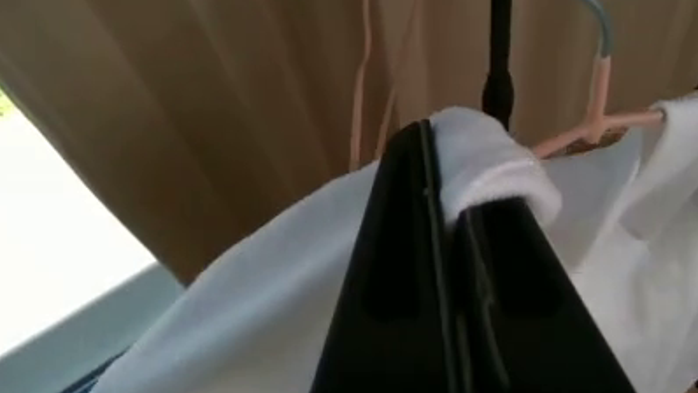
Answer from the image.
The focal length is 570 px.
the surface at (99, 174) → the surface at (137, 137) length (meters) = 0.06
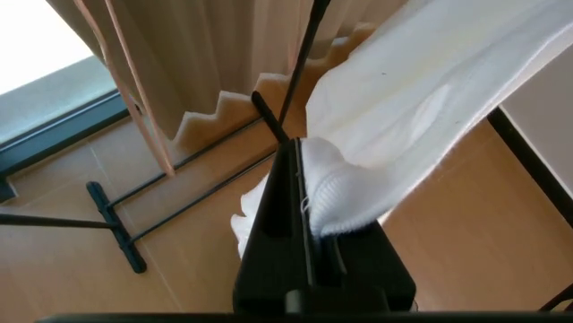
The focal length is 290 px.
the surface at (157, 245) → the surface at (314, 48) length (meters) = 1.03
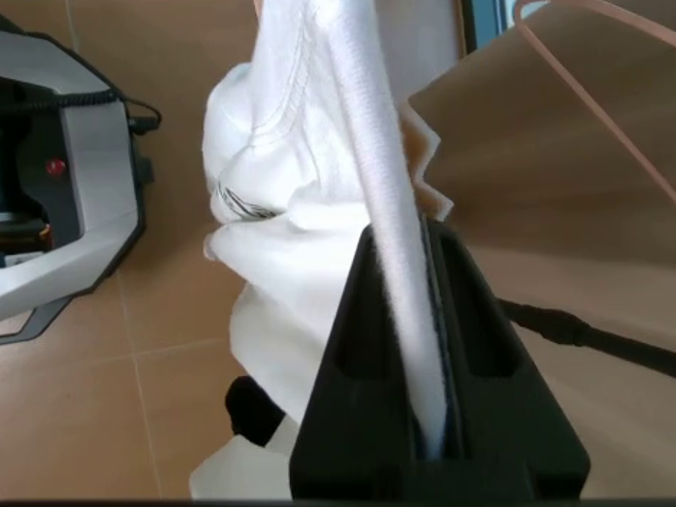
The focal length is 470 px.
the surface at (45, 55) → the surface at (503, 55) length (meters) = 0.79
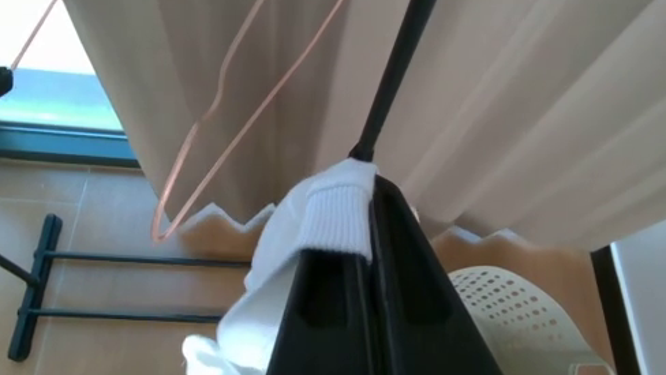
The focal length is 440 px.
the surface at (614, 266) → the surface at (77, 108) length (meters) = 1.73
